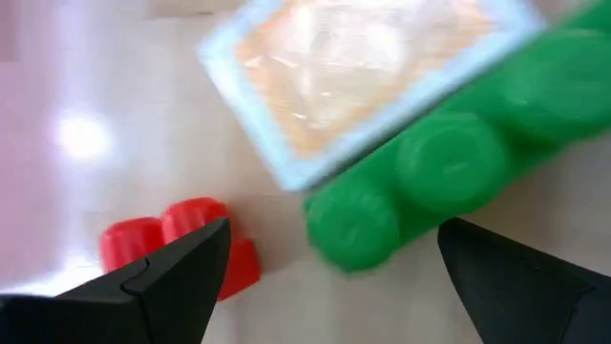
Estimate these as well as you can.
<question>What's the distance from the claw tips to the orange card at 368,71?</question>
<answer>5.5 cm</answer>
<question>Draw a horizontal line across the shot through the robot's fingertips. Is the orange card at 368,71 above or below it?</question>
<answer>above</answer>
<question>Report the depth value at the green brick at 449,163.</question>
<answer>6.7 cm</answer>
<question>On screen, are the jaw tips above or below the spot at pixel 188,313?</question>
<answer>above</answer>
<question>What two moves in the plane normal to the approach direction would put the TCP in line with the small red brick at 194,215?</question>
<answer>5.4 cm to the left, 0.0 cm up</answer>
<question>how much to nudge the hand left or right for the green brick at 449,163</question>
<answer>2.1 cm to the right</answer>
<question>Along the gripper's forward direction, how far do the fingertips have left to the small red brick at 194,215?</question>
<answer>0.9 cm</answer>
